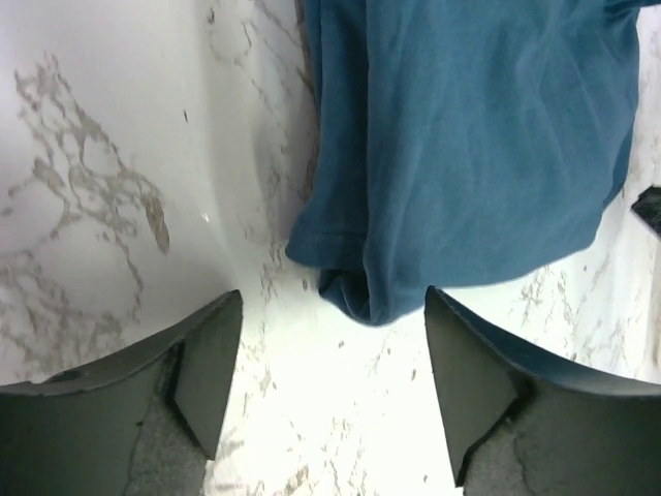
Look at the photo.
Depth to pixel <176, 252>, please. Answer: approx. 137 mm
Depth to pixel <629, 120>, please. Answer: approx. 240 mm
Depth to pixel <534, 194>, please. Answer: approx. 186 mm
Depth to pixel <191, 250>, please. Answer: approx. 140 mm
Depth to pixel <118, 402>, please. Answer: approx. 66 mm
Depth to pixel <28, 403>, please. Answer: approx. 47 mm
